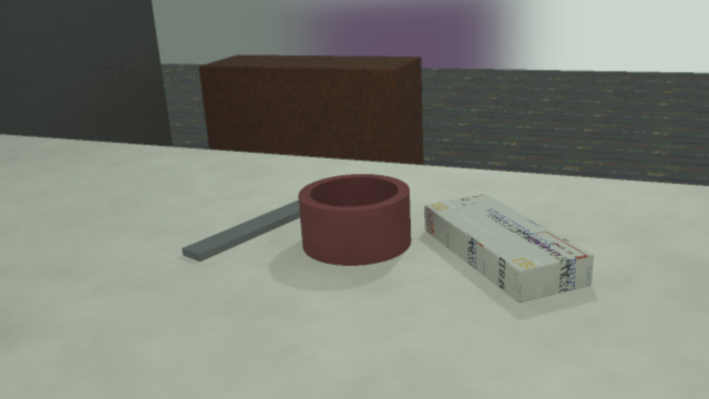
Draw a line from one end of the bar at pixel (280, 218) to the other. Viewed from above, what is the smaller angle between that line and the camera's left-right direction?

~50°

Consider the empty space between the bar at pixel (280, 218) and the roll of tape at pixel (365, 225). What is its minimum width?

~3.8 cm

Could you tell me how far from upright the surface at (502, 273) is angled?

~0°

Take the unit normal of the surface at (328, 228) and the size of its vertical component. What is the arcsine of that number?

~0°

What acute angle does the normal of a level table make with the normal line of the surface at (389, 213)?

~90°

